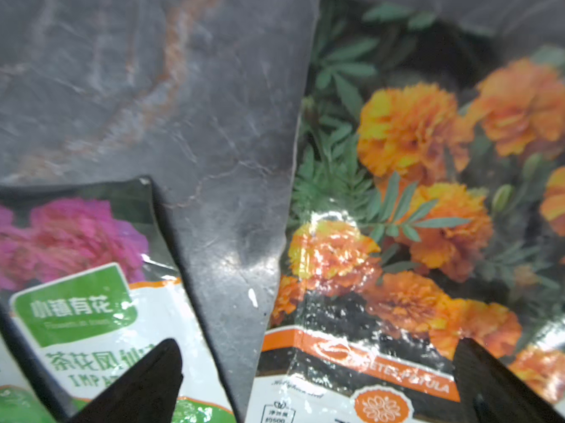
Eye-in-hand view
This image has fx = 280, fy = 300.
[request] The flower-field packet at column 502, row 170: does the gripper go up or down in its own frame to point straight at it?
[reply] up
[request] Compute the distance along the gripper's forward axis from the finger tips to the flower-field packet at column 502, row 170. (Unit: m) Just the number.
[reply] 0.012
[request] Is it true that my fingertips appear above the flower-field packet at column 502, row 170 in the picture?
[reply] no
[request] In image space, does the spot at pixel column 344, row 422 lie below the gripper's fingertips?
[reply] yes
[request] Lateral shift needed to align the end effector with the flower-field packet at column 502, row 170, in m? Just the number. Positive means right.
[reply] +0.052
